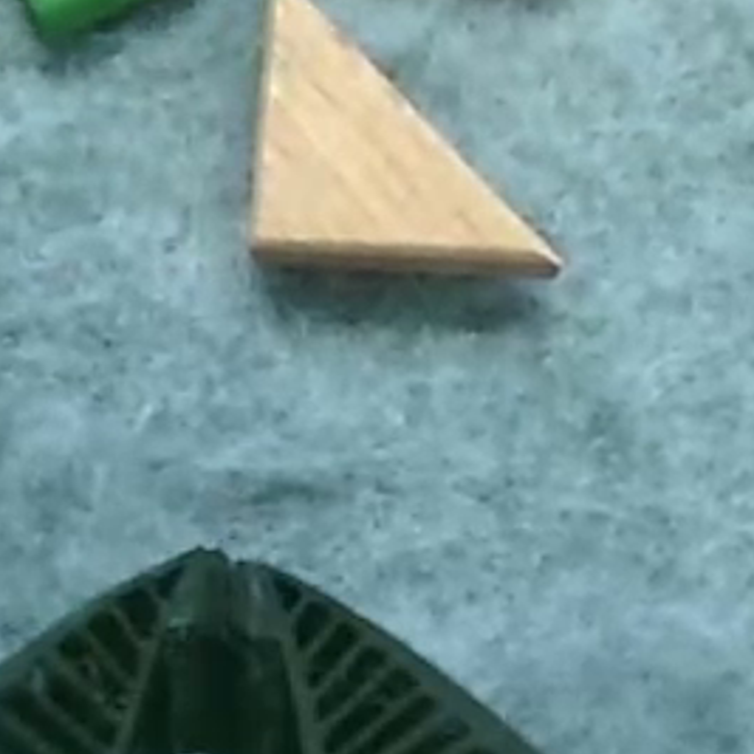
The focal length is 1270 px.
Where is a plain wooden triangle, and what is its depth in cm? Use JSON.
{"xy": [357, 179], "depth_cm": 14.4}
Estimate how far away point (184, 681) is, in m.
0.113
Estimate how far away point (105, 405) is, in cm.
14.8
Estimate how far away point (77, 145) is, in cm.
15.5
